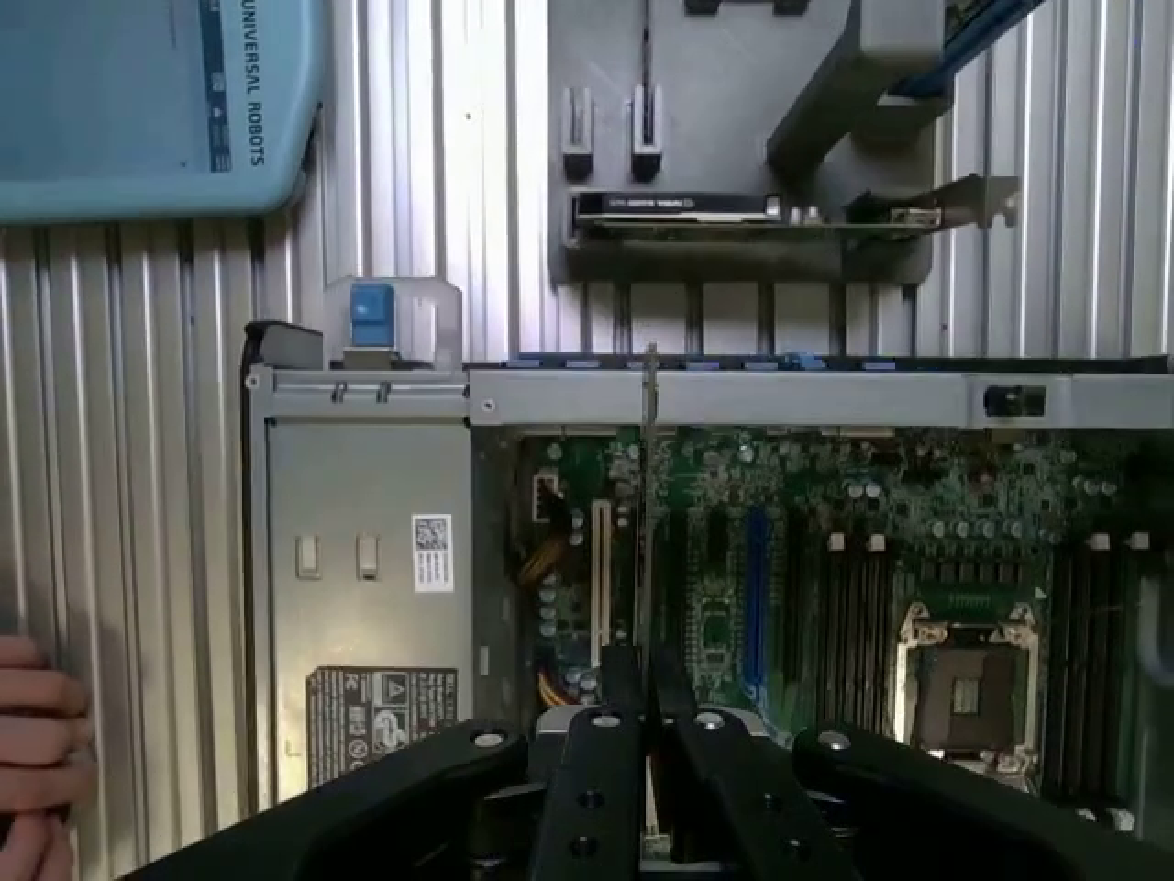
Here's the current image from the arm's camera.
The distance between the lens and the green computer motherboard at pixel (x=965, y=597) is 38.1 centimetres.
